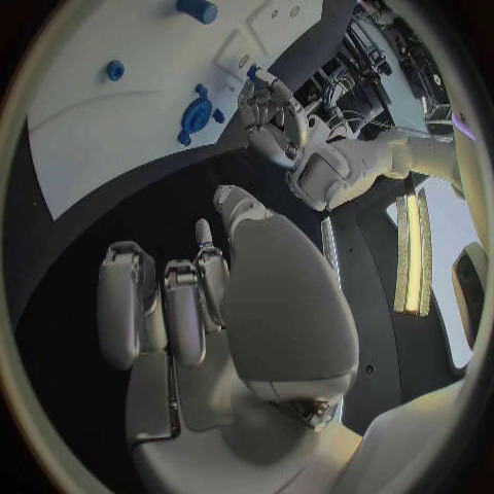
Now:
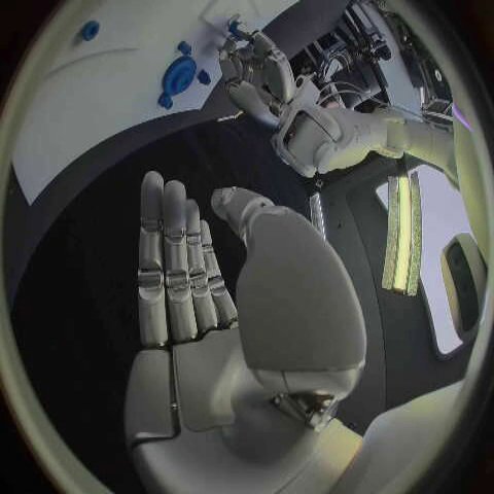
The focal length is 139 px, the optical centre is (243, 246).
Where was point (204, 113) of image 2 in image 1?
[219, 147]
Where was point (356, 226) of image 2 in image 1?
[368, 248]
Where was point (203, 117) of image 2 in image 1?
[218, 150]
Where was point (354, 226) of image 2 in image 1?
[366, 249]
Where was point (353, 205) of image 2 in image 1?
[364, 227]
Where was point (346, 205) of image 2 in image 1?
[357, 227]
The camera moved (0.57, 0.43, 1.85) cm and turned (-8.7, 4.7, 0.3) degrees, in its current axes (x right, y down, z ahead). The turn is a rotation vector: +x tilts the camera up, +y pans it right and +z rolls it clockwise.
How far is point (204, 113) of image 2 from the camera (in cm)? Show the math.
Match in image 1: (219, 147)
Lens distortion: too large to triangulate
Depth: about 35.6 cm
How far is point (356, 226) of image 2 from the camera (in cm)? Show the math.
Match in image 1: (368, 248)
Lens distortion: too large to triangulate
Depth: about 151.9 cm
